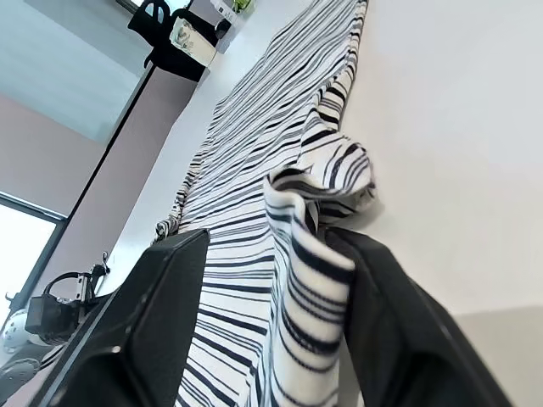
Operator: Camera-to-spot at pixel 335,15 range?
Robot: About 229 mm.
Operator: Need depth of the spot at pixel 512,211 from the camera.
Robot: 76 mm.
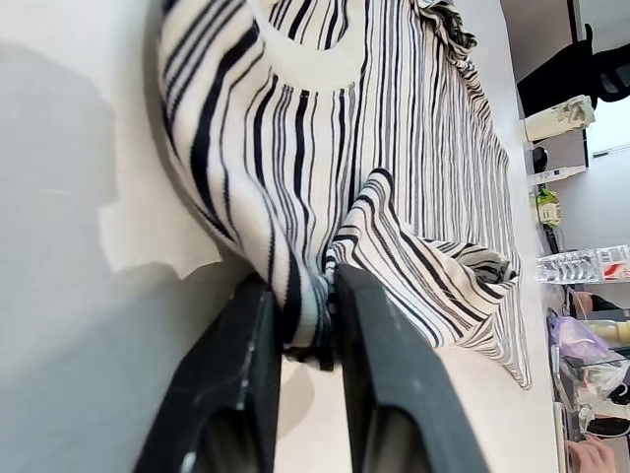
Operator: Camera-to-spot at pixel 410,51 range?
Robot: About 207 mm.
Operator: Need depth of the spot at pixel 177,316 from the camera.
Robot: 77 mm.
